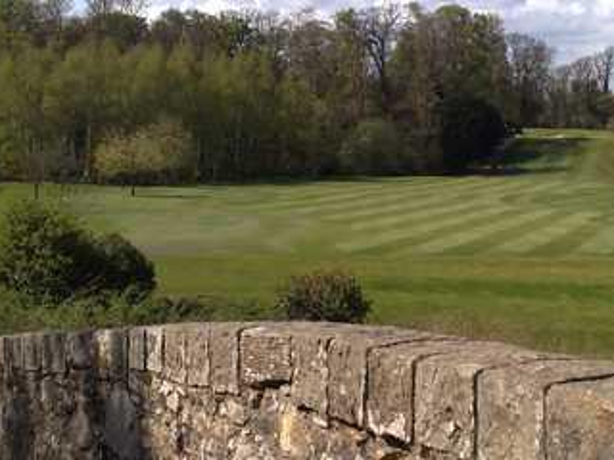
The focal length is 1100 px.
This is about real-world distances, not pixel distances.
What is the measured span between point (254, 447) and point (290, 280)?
1948 cm

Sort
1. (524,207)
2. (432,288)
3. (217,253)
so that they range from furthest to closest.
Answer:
(524,207)
(217,253)
(432,288)

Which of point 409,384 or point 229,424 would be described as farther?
point 229,424

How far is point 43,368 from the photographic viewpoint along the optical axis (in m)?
7.60

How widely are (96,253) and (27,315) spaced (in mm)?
6471

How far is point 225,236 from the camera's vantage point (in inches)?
1892

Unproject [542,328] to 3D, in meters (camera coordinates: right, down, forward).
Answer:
(5.25, 2.21, 24.28)

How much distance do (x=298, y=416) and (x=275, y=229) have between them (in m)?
46.1

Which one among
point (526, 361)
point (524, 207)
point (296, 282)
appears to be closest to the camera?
point (526, 361)

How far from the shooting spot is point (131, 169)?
7521cm

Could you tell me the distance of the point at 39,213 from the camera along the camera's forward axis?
23.7 metres

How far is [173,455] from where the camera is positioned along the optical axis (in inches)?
221

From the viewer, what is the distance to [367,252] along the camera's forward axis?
137 feet

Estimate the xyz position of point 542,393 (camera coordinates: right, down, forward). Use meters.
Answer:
(0.70, 0.49, 3.25)

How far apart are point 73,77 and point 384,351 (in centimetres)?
8050

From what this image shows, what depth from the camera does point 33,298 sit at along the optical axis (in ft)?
73.5

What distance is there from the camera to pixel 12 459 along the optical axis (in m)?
8.39

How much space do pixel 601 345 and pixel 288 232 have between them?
27287mm

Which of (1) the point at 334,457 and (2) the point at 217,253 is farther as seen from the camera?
(2) the point at 217,253

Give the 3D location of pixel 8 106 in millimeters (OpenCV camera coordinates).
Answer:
(-19939, -8317, 76258)

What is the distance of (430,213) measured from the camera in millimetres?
55716

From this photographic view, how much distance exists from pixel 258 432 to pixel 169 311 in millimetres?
15539

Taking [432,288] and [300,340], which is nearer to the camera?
[300,340]
